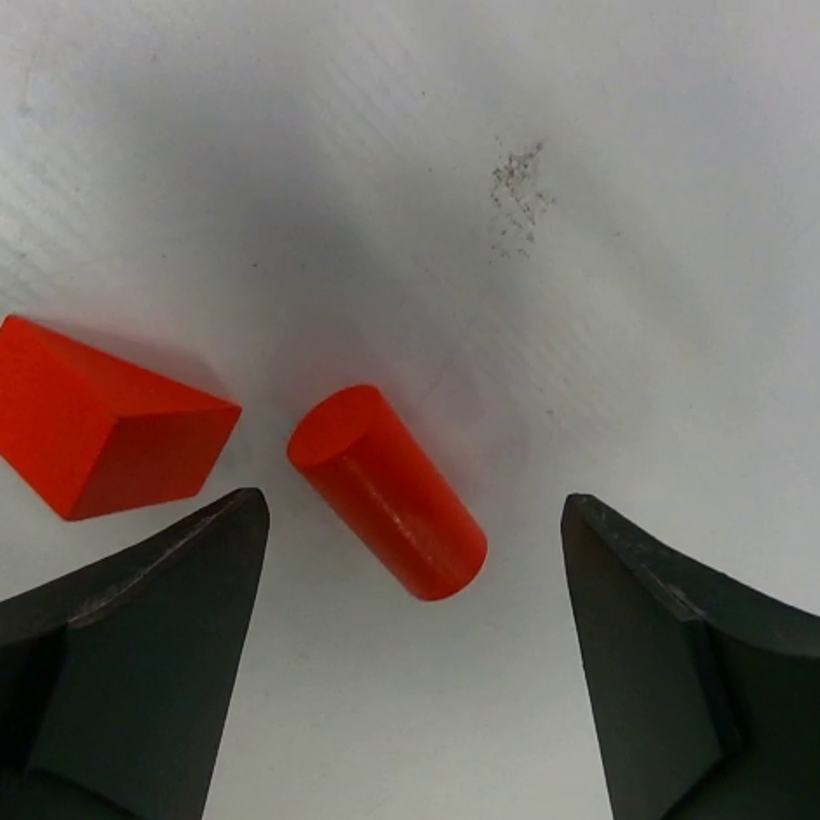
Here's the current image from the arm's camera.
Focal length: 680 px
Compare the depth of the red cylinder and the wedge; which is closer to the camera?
wedge
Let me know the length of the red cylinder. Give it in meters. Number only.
0.054
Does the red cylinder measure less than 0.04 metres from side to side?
yes
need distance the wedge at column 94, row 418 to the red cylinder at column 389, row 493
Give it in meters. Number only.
0.057
